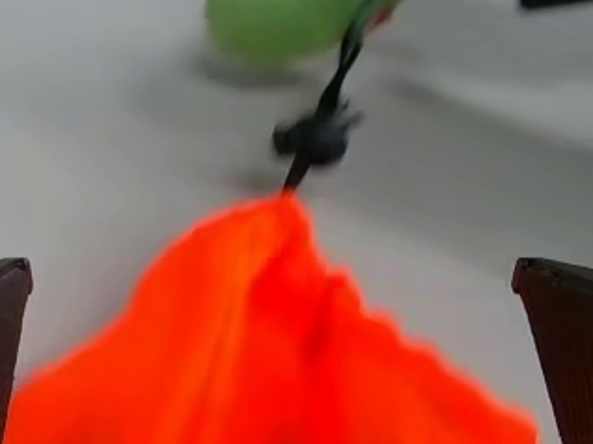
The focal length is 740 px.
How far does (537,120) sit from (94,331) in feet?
0.596

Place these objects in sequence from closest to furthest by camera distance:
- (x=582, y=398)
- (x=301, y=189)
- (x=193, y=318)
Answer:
1. (x=582, y=398)
2. (x=193, y=318)
3. (x=301, y=189)

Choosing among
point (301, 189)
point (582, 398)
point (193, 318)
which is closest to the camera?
point (582, 398)

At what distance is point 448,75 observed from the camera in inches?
11.63

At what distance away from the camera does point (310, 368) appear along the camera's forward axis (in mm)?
172

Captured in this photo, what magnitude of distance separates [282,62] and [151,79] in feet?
0.160

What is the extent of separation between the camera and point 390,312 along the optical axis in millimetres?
199

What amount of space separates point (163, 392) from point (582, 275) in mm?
96

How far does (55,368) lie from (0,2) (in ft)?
0.661

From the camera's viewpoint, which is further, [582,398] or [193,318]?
[193,318]

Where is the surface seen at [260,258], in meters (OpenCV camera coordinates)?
(-0.010, 0.009, 0.190)

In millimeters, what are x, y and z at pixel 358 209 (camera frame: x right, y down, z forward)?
(18, -4, 228)

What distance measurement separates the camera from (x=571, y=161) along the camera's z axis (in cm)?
26.2

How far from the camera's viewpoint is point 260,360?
16.9 cm

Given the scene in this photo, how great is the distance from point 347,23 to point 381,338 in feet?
0.404

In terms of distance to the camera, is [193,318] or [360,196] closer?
[193,318]

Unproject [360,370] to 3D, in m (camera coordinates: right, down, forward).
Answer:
(0.014, 0.034, 0.172)

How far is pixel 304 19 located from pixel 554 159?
3.82 inches

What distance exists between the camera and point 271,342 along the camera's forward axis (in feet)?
0.574

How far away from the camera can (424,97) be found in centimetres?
28.2

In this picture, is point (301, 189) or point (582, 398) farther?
point (301, 189)

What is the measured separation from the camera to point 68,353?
0.173 metres

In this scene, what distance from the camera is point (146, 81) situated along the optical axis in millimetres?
268
